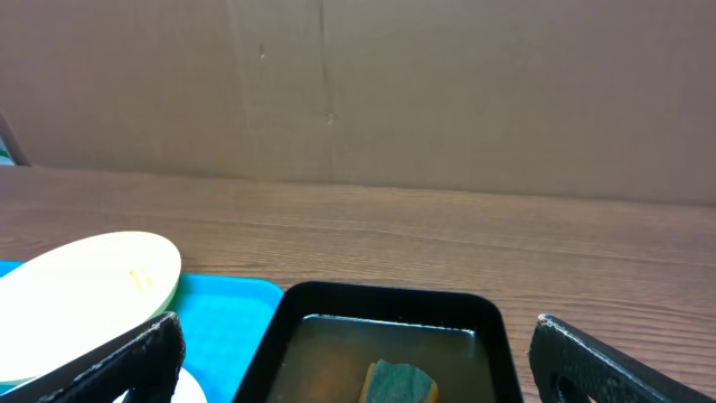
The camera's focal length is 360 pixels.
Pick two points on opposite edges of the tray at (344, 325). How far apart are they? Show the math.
Actual span: about 19.1 cm
Edges: (261, 342), (507, 342)
Span in the image = 507 - 261 = 246 px
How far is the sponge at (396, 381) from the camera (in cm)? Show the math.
Actual span: about 5.1 cm
Edges: (365, 381), (433, 381)
Span in the image = 433 - 365 = 68 px
Distance from the camera = focal length * actual span / span in the image = 360 * 5.1 / 68 = 27.0 cm
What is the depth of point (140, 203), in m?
0.593
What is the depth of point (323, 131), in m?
0.606
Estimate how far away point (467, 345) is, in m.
0.315
